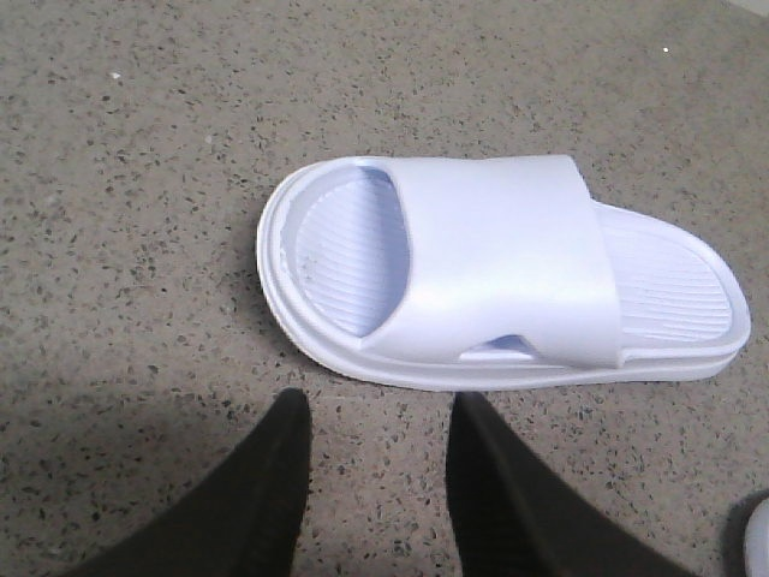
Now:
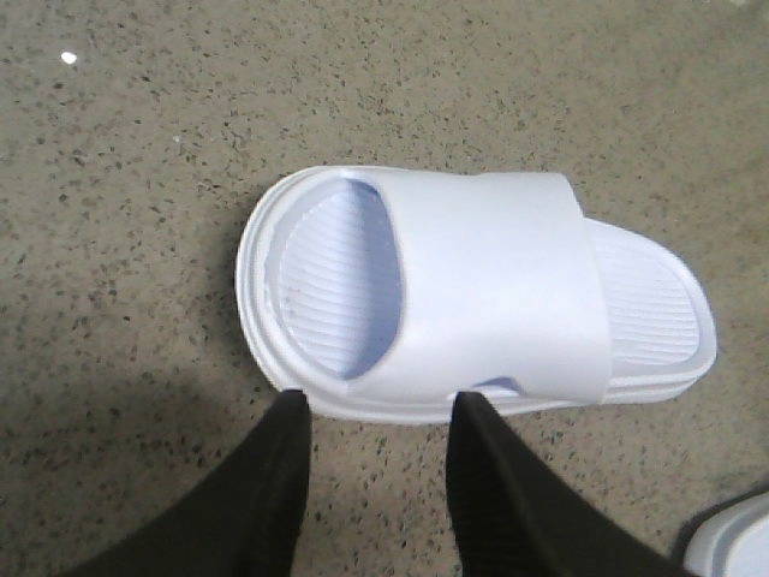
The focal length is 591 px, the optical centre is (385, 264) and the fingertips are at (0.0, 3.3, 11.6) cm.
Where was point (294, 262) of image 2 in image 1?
[311, 237]
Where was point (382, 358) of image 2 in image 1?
[392, 317]
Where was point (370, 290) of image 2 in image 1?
[385, 267]
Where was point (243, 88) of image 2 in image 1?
[268, 98]
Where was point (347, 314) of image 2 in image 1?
[363, 286]
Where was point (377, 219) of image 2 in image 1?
[392, 205]
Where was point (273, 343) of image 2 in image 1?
[290, 300]
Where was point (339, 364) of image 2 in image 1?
[355, 327]
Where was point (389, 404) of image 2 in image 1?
[405, 362]
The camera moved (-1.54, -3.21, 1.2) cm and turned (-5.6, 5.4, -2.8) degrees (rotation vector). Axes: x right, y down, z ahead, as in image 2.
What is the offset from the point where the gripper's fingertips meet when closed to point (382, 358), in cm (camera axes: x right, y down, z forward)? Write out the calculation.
Same point in image 1: (392, 317)
Lens distortion: small
Corrected for the turn = (392, 317) rotated by (5.6, -5.4, 2.8) degrees = (335, 258)
Shift in y = 258 − 358 = -100 px
Pixels from centre = 258 − 264 = -6 px
Depth = (focal length × move down − pixels from centre × move ahead) / shift = (591 × (-3.21) − (-6) × 1.2) / (-100) = (-1897.11 − (-7.2)) / (-100) = -1889.91 / (-100) = 18.9 cm
Right of the camera = (x − centre x) × depth / focal length = (382 − 385) × 18.9 / 591 = -0.1 cm
Down from the camera = (y − centre y) × depth / focal length = (358 − 264) × 18.9 / 591 = 3.0 cm
From the fingertips = (right, down, depth) − fingertips = (-0.1, 3.0, 18.9) − (0.0, 3.3, 11.6) = (-0.1, -0.3, 7.3) cm
Between the fingers? no
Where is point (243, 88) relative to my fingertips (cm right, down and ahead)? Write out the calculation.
Same point in image 1: (268, 98)
Lens distortion: small
Corrected for the turn = (268, 98) rotated by (5.6, -5.4, 2.8) degrees = (214, 22)
Shift in y = 22 − 88 = -66 px
Pixels from centre = 22 − 264 = -242 px
Depth = (focal length × move down − pixels from centre × move ahead) / shift = (591 × (-3.21) − (-242) × 1.2) / (-66) = (-1897.11 − (-290.4)) / (-66) = -1606.71 / (-66) = 24.3 cm
Right of the camera = (x − centre x) × depth / focal length = (243 − 385) × 24.3 / 591 = -5.8 cm
Down from the camera = (y − centre y) × depth / focal length = (88 − 264) × 24.3 / 591 = -7.2 cm
From the fingertips = (right, down, depth) − fingertips = (-5.8, -7.2, 24.3) − (0.0, 3.3, 11.6) = (-5.8, -10.5, 12.7) cm
Between the fingers? no
